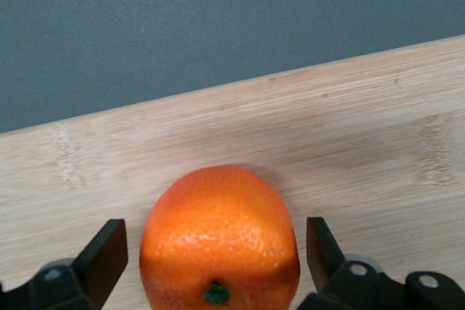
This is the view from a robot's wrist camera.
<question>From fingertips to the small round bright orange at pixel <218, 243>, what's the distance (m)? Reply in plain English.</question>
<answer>The separation between the fingertips and the small round bright orange at pixel <218, 243> measures 0.045 metres.</answer>
